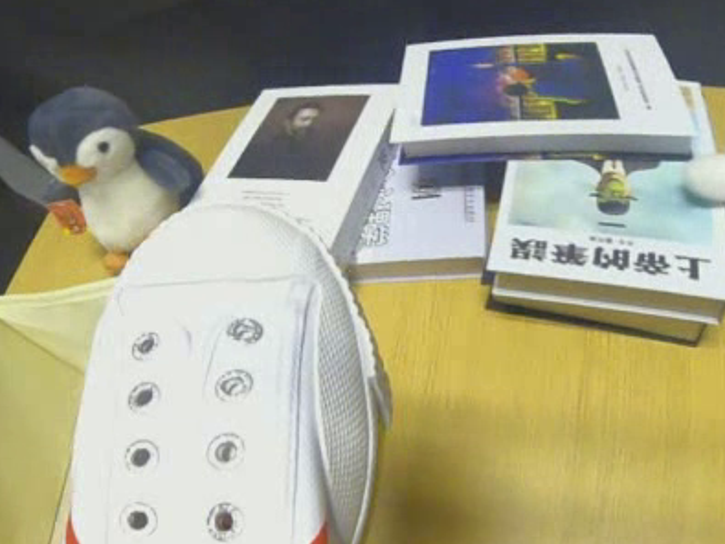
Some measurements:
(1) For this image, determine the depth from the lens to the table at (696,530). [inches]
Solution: 12.6 in or so.
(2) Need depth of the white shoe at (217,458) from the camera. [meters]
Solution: Close to 0.122 m.
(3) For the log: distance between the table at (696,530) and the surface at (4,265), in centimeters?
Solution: I'd say 128.0 cm.
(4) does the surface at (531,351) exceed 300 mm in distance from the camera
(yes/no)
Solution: Yes.
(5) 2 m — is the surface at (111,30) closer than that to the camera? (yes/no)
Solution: Yes.
